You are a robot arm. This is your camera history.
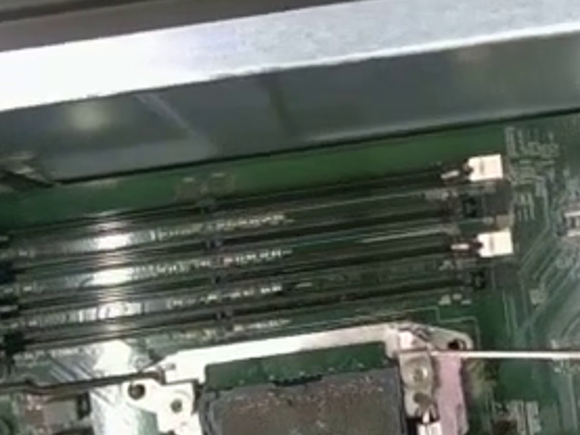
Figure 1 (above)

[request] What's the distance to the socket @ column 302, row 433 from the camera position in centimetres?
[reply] The camera is 24.0 centimetres from the socket @ column 302, row 433.
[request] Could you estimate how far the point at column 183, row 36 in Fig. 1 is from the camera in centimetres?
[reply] About 9.6 centimetres from the camera.
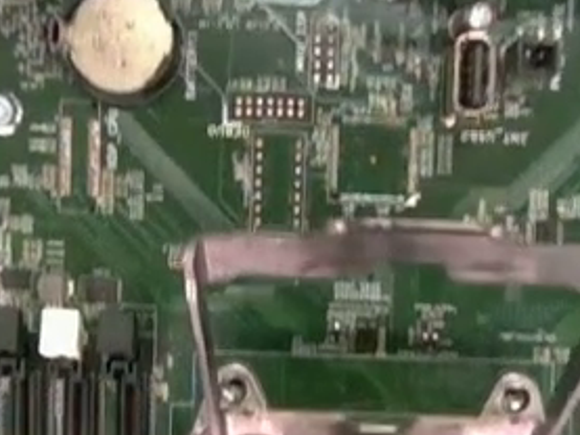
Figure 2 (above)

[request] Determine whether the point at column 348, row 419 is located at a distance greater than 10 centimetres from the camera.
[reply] yes
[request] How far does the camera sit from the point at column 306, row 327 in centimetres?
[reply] Approximately 16.5 centimetres.
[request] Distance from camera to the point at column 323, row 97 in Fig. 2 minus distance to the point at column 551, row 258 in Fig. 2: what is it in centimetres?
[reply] 5.2 centimetres behind.
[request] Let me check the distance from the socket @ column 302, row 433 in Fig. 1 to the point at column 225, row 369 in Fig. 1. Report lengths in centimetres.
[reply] approx 3.0 centimetres
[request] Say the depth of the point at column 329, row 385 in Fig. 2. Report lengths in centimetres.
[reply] I'd estimate 16.5 centimetres.
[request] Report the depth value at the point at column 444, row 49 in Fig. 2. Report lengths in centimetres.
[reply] 16.4 centimetres from the camera.
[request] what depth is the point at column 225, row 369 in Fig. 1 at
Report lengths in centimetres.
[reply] Roughly 24.4 centimetres.
